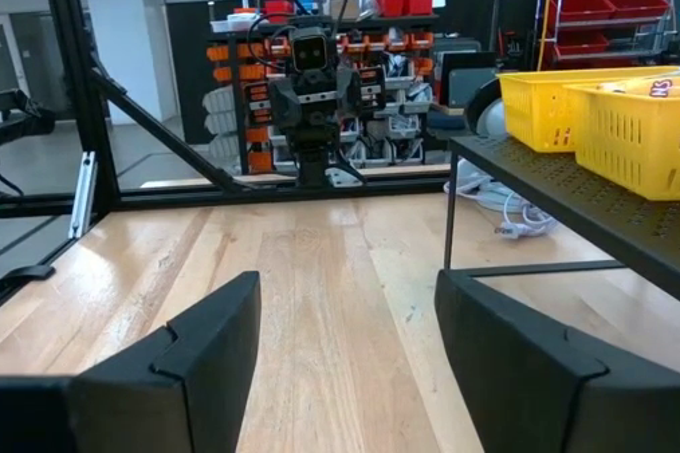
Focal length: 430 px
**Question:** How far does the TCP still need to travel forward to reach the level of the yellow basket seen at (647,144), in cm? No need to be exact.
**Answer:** around 13 centimetres

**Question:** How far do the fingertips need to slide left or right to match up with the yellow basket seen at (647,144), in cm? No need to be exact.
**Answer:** right by 17 centimetres

